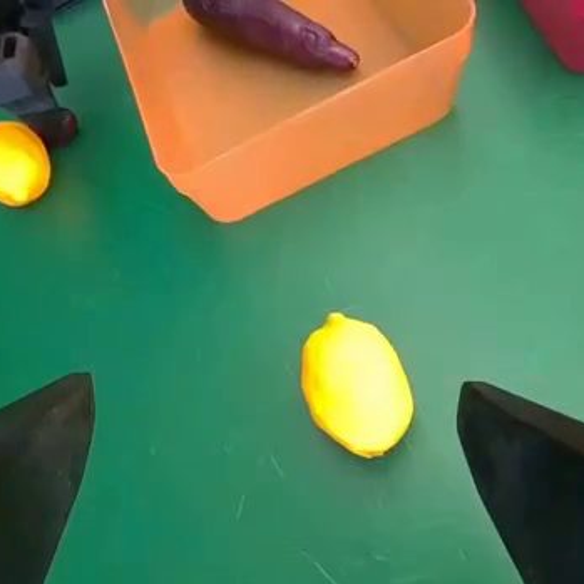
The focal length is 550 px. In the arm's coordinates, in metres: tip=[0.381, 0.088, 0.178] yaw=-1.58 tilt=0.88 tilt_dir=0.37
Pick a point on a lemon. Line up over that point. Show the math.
Lemon: at (353, 379)
Spot straight below the gripper: (406, 491)
Offset right in the image ~ -0.012 m
Offset up in the image ~ 0.045 m
Image right, in the arm's axes = (cos(yaw), sin(yaw)) = (cos(-1.58), sin(-1.58)) = (-0.009, -1.000)
Image up, in the arm's axes = (-sin(yaw), cos(yaw)) = (1.000, -0.009)
Move = offset right * image right + offset up * image up = -0.012 * (-0.009, -1.000) + 0.045 * (1.000, -0.009) = (0.045, 0.012) m
New position = tip + move = (0.381, 0.088) + (0.045, 0.012) = (0.426, 0.100) m
Distance to move = sqrt(0.045**2 + 0.012**2) = 0.047 m
Lined up before the move (within 0.02 m)? 0.047 >= 0.02, so no
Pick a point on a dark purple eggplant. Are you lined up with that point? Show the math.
Dark purple eggplant: at (286, 32)
Spot straight below the gripper: (406, 491)
Offset right in the image ~ -0.037 m
Offset up in the image ~ 0.296 m
Image right, in the arm's axes = (cos(yaw), sin(yaw)) = (cos(-1.58), sin(-1.58)) = (-0.009, -1.000)
Image up, in the arm's axes = (-sin(yaw), cos(yaw)) = (1.000, -0.009)
Move = offset right * image right + offset up * image up = -0.037 * (-0.009, -1.000) + 0.296 * (1.000, -0.009) = (0.296, 0.034) m
New position = tip + move = (0.381, 0.088) + (0.296, 0.034) = (0.677, 0.122) m
Distance to move = sqrt(0.296**2 + 0.034**2) = 0.298 m
Lined up (within 0.02 m)? 0.298 >= 0.02, so no
